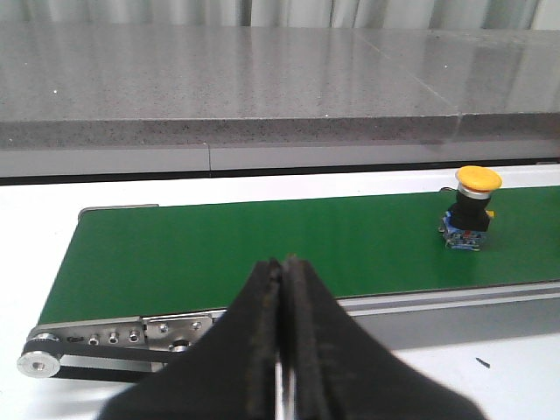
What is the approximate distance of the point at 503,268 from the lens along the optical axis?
389 millimetres

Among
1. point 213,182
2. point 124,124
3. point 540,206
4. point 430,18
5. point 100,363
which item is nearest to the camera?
point 100,363

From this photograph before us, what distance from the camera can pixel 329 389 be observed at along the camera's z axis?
0.199 ft

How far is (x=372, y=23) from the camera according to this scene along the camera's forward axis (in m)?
1.202

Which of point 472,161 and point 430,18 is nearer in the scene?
point 472,161

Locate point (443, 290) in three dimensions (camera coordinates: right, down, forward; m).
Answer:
(0.137, 0.085, 0.364)

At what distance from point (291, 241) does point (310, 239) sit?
0.059ft

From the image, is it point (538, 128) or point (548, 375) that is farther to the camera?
point (538, 128)

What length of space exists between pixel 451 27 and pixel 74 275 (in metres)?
1.232

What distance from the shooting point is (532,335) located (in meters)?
0.415

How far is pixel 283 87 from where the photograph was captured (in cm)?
72.2

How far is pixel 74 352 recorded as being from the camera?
0.302m

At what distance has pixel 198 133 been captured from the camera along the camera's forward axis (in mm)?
599

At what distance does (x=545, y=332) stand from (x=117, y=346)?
15.33 inches

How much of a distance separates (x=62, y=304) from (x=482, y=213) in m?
0.359

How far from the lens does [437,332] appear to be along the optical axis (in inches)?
16.27

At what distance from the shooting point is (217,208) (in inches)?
17.88

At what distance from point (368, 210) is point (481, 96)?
0.392 metres

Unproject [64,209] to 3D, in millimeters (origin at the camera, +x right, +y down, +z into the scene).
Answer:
(-279, 24, 557)

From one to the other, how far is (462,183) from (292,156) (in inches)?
12.29

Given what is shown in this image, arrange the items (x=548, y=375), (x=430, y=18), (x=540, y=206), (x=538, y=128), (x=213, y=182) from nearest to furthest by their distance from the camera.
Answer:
(x=548, y=375) < (x=540, y=206) < (x=213, y=182) < (x=538, y=128) < (x=430, y=18)

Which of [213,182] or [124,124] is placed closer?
[124,124]

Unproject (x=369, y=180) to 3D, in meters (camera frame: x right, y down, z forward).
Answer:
(0.136, -0.015, 0.654)
